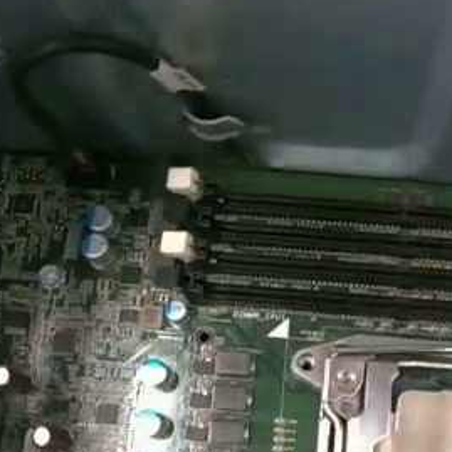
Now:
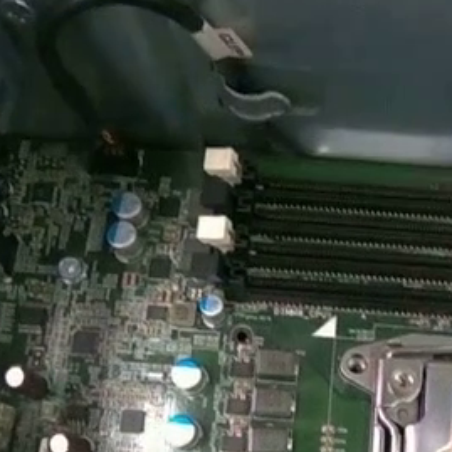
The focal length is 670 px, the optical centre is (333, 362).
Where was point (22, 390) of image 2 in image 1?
[9, 387]
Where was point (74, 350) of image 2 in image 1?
[55, 349]
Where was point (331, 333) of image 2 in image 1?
[284, 334]
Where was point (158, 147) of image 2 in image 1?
[129, 160]
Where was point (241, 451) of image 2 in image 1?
[203, 440]
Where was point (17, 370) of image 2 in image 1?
[3, 370]
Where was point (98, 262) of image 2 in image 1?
[75, 269]
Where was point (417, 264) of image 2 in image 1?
[362, 271]
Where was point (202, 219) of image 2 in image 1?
[165, 233]
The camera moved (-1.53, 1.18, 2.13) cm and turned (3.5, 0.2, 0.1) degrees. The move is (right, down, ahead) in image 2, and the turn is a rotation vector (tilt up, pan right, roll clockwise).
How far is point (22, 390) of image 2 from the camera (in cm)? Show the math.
Same point in image 1: (9, 387)
Lens distortion: small
Without the rotation = (9, 387) rotated by (-3.5, -0.2, -0.1) degrees = (5, 429)
Disparity in y = 429 - 390 = 39 px
Pixels from centre = 429 - 362 = 67 px
Depth = (focal length * move down - pixels from centre * move ahead) / disparity = (670 * 1.18 - 67 * 2.13) / 39 = (790.6 - 142.71) / 39 = 647.89 / 39 = 16.6 cm
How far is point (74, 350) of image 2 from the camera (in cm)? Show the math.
Same point in image 1: (55, 349)
Lens distortion: small
Without the rotation = (55, 349) rotated by (-3.5, -0.2, -0.1) degrees = (52, 390)
Disparity in y = 390 - 350 = 40 px
Pixels from centre = 390 - 362 = 28 px
Depth = (focal length * move down - pixels from centre * move ahead) / disparity = (670 * 1.18 - 28 * 2.13) / 40 = (790.6 - 59.64) / 40 = 730.96 / 40 = 18.3 cm
